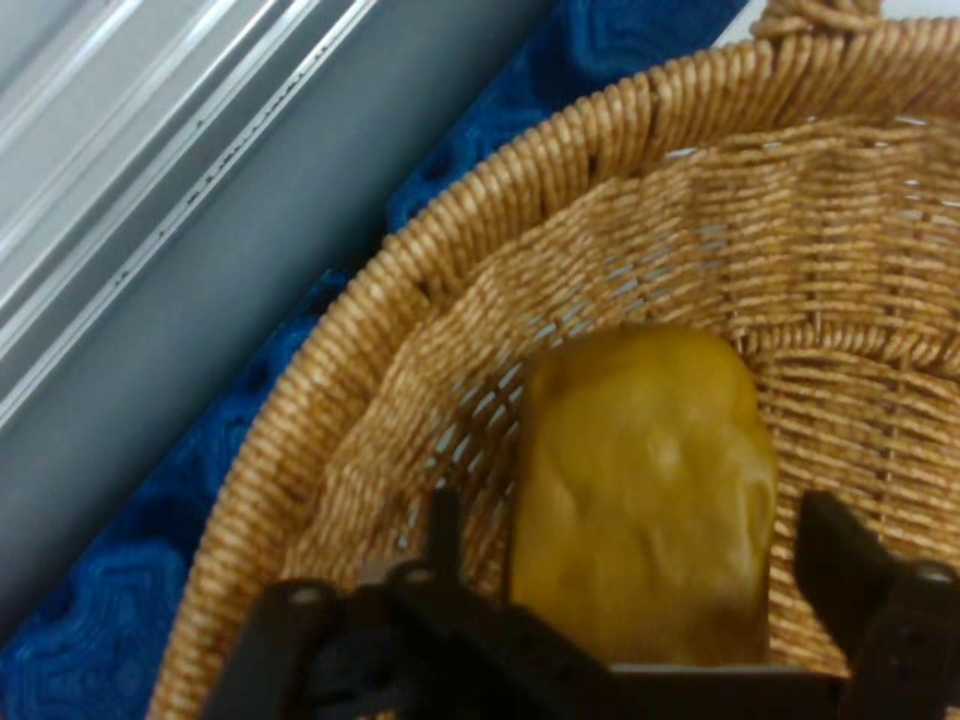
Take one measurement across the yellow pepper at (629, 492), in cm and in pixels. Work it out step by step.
Actual size ≈ 5.0 cm
Endpoints: (517, 485), (776, 503)
Size in pixels = √((776 − 517)² + (503 − 485)²) = 260 px
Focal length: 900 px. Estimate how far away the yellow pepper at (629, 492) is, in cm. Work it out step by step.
Distance = focal length × actual size / size in pixels = 900 × 5.0 / 260 = 17.3 cm
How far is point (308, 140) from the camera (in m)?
0.45
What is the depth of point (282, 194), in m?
0.47
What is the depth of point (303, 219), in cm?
49.2
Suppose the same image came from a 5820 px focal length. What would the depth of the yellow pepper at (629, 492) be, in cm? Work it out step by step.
Distance = focal length × actual size / size in pixels = 5820 × 5.0 / 260 = 111.9 cm
